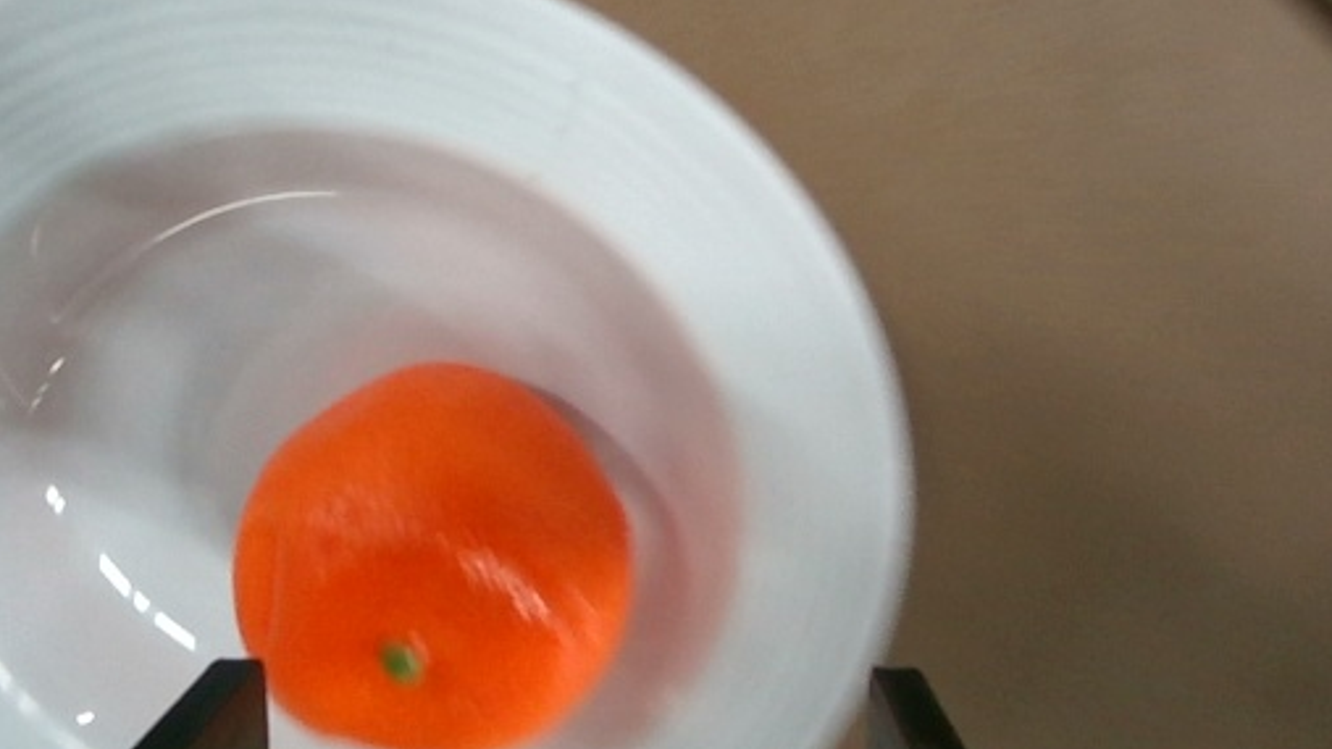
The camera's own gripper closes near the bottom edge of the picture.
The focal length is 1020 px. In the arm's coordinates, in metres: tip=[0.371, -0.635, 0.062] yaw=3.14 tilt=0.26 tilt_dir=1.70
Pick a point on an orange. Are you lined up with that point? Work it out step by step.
Orange: at (434, 542)
Spot straight below the gripper: (571, 662)
Offset right in the picture ≈ -0.022 m
Offset up in the picture ≈ 0.026 m
Picture right, in the arm's axes = (cos(yaw), sin(yaw)) = (cos(3.14), sin(3.14)) = (-1.000, 0.002)
Picture up, in the arm's axes = (-sin(yaw), cos(yaw)) = (-0.002, -1.000)
Move = offset right × picture right + offset up × picture up = -0.022 × (-1.000, 0.002) + 0.026 × (-0.002, -1.000) = (0.022, -0.026) m
New position = tip + move = (0.371, -0.635) + (0.022, -0.026) = (0.393, -0.661) m
Distance to move = √(0.022² + (-0.026)²) = 0.034 m
Lined up (within 0.02 m)? 0.034 ≥ 0.02, so no
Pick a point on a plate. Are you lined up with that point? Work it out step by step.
Plate: at (185, 182)
Spot straight below the gripper: (571, 662)
Offset right in the picture ≈ -0.069 m
Offset up in the picture ≈ 0.080 m
Picture right, in the arm's axes = (cos(yaw), sin(yaw)) = (cos(3.14), sin(3.14)) = (-1.000, 0.002)
Picture up, in the arm's axes = (-sin(yaw), cos(yaw)) = (-0.002, -1.000)
Move = offset right × picture right + offset up × picture up = -0.069 × (-1.000, 0.002) + 0.080 × (-0.002, -1.000) = (0.069, -0.080) m
New position = tip + move = (0.371, -0.635) + (0.069, -0.080) = (0.440, -0.715) m
Distance to move = √(0.069² + (-0.080)²) = 0.106 m
Lined up (within 0.02 m)? 0.106 ≥ 0.02, so no
